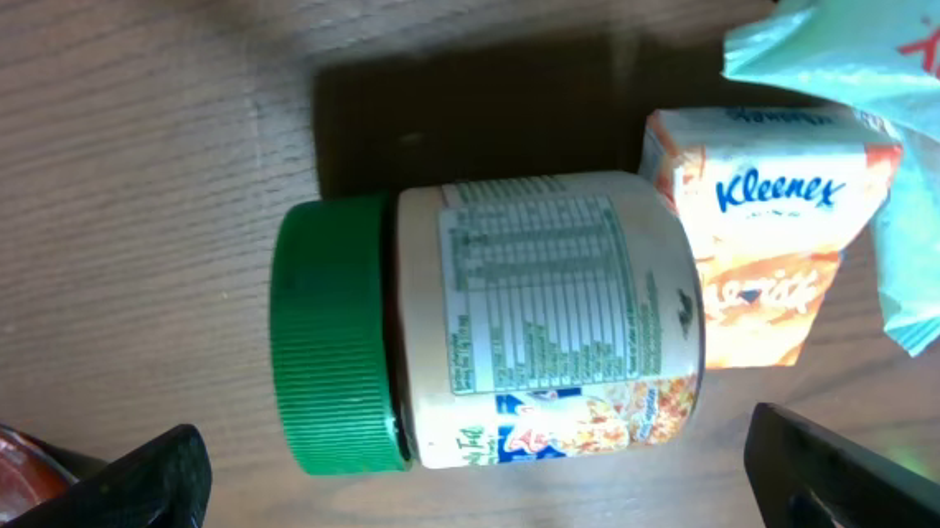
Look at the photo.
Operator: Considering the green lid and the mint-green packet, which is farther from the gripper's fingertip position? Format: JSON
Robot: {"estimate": "mint-green packet"}
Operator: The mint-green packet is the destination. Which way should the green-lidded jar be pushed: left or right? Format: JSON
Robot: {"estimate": "right"}
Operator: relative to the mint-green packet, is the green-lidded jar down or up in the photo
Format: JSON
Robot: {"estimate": "down"}
